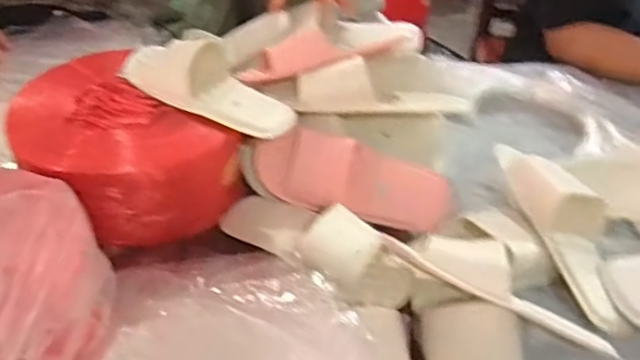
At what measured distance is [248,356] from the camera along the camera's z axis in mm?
582

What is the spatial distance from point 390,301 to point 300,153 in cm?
19.8

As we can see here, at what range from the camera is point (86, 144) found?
0.722 m

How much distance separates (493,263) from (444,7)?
201.9 cm

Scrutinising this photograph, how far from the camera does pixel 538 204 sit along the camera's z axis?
72.0 cm

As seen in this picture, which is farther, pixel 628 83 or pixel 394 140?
pixel 628 83

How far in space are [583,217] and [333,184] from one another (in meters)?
0.265

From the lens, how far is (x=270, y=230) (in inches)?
28.91

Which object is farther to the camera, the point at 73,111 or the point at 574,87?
the point at 574,87

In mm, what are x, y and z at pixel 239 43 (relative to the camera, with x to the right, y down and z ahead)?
(-118, -197, 898)

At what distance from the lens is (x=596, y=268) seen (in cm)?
70.5

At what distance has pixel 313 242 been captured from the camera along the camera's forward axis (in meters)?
0.681

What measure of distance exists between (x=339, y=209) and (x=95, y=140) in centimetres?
30.0

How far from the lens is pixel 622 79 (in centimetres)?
100.5

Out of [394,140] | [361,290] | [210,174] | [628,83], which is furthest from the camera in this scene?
[628,83]

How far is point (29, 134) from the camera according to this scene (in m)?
0.687

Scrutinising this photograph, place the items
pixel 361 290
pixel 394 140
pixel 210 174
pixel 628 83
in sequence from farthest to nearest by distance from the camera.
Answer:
pixel 628 83 → pixel 394 140 → pixel 210 174 → pixel 361 290

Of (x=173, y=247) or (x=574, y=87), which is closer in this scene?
(x=173, y=247)

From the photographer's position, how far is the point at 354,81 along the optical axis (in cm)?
77.3

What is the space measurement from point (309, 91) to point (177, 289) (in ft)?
0.921

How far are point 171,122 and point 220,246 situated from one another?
155 mm

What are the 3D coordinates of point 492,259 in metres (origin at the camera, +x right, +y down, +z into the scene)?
(0.156, 0.072, 0.632)

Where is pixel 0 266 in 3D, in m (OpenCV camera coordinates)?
(-0.267, 0.073, 0.503)
